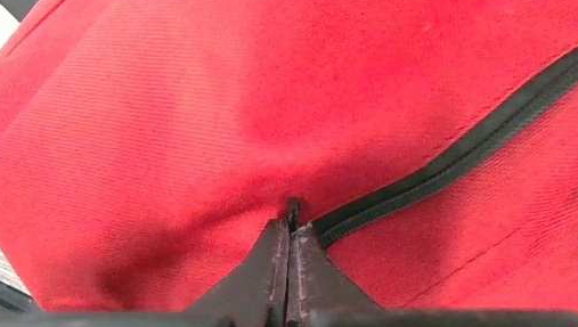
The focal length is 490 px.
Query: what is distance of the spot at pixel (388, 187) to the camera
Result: approx. 7.0 inches
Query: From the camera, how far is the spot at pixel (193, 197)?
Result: approx. 6.8 inches
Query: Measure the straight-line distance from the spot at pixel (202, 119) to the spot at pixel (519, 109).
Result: approx. 4.4 inches
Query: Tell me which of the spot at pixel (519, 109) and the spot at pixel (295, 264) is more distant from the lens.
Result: the spot at pixel (519, 109)
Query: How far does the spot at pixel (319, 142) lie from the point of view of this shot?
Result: approx. 6.7 inches
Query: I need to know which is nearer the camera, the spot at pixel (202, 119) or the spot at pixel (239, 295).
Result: the spot at pixel (239, 295)
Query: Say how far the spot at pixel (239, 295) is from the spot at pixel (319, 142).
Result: approx. 3.5 inches
